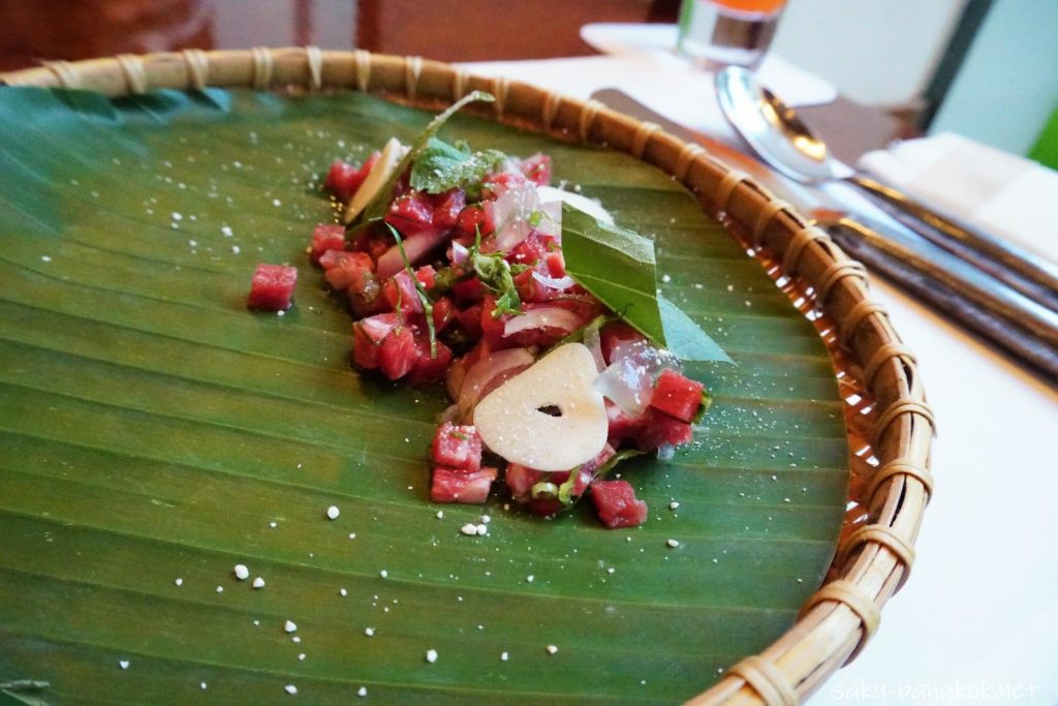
| the diced red meat at column 461, row 485 depth (from camera) | 19.4 cm. |
| the sliced garlic at column 538, row 427 width | 2.0 cm. |
| the diced red meat at column 461, row 485 length | 1.2 cm. |
| the chopped herb garnish at column 410, row 159 vs the sliced garlic at column 538, row 427 nearer | The sliced garlic. |
